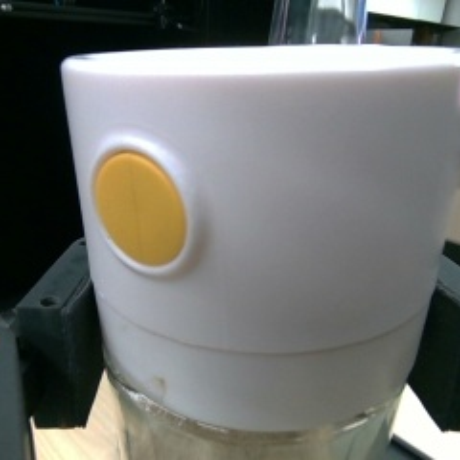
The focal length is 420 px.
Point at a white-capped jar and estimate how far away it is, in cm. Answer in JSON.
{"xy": [271, 238], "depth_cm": 5.4}
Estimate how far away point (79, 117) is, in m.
0.06
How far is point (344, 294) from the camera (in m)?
0.06
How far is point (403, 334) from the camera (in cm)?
6.9
